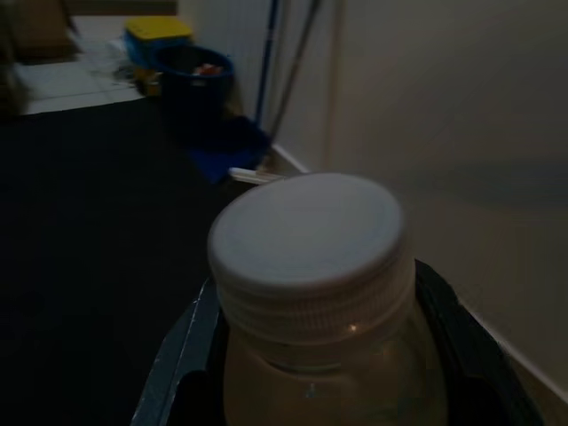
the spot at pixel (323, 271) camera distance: 0.06 meters
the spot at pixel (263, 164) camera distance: 1.22 meters
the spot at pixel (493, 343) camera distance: 0.07 meters
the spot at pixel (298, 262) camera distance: 0.06 meters
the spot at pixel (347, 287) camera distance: 0.06 meters
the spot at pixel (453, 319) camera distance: 0.07 meters
